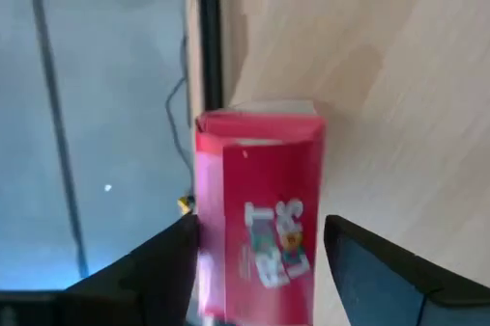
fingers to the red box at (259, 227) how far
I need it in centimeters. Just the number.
2.0
